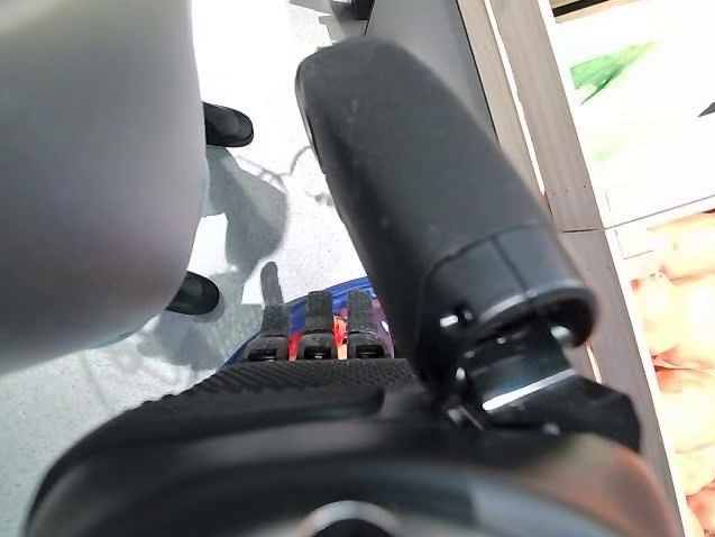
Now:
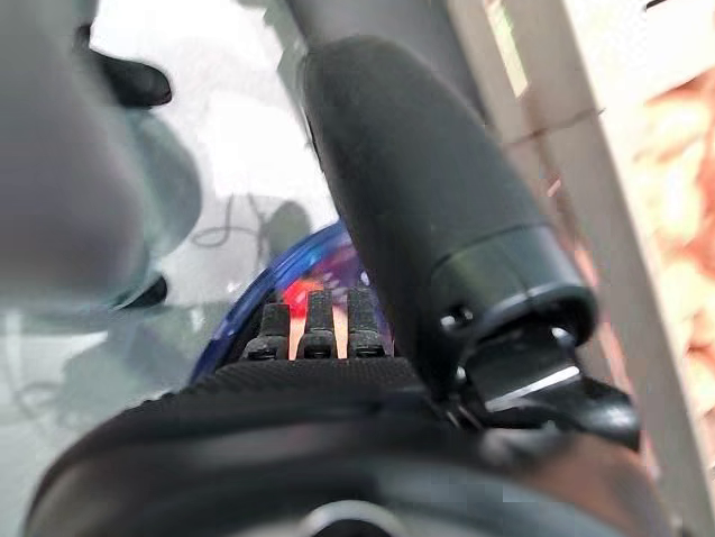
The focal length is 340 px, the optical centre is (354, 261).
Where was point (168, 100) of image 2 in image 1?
[248, 142]
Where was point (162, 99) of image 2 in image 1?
[243, 141]
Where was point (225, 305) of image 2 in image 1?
hidden
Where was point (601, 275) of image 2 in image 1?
hidden
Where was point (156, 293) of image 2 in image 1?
[210, 304]
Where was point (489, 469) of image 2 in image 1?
on the gripper
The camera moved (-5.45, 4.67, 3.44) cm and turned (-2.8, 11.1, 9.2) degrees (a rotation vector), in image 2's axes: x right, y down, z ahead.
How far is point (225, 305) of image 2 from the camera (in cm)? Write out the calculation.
In image 1: hidden, so can't triangulate
Estimated depth: about 55.3 cm
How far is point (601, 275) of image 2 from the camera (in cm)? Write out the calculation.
In image 1: hidden, so can't triangulate
Estimated depth: about 31.8 cm
